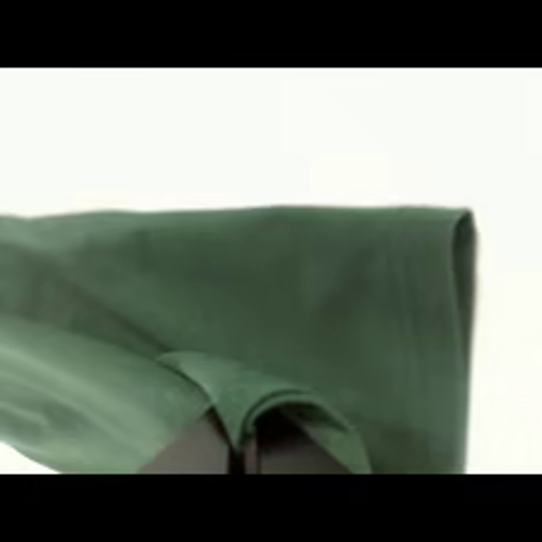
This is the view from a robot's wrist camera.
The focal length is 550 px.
1. What depth would a depth sensor at the camera report for pixel (318, 173)? Round it. Say it as you would aloud.
twenty centimetres
2. Measure the straight-line distance from pixel (281, 93) to pixel (318, 173). Round it. Say it as you would aloud.
three centimetres
3. How far away from the viewer does pixel (260, 148) sit? Round it. Say it as you would aloud.
twenty-two centimetres
4. Tell me if pixel (281, 93) is nearer to the camera than 10 centimetres.
no
5. depth from camera for pixel (83, 129)
Round it. Say it as you would aloud.
twenty-nine centimetres
6. If you measured from the camera, how much farther would pixel (136, 83) be than pixel (313, 160)? Round it. Say it as you would aloud.
five centimetres
7. Depth to pixel (170, 102), please. Round it. Say it as you would aloud.
twenty-five centimetres
